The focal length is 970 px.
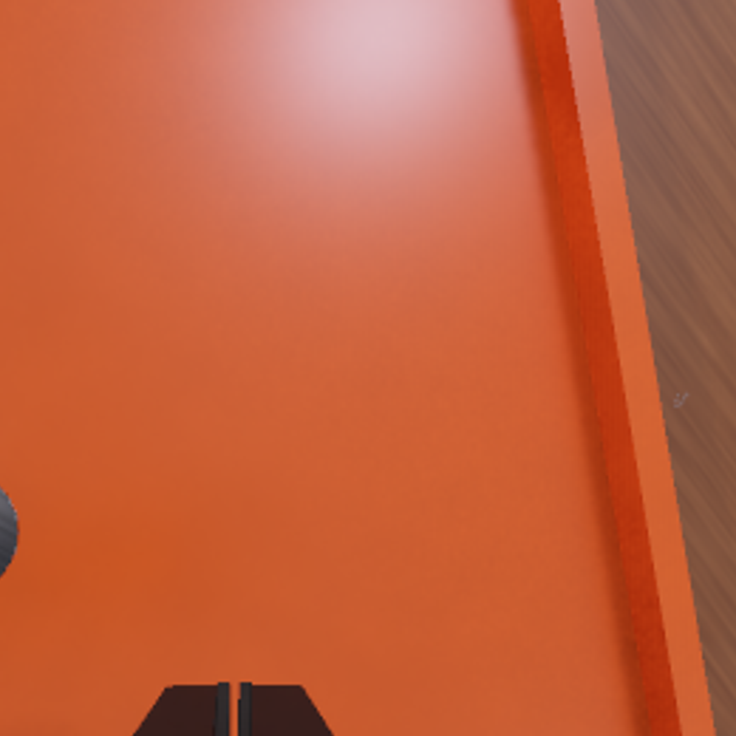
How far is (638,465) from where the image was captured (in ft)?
0.657

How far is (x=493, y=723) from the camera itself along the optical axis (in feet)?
0.668

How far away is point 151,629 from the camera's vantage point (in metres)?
0.182

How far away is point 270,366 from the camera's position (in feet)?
0.621

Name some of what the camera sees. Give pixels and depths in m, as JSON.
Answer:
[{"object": "tray", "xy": [77, 247], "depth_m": 0.178}]
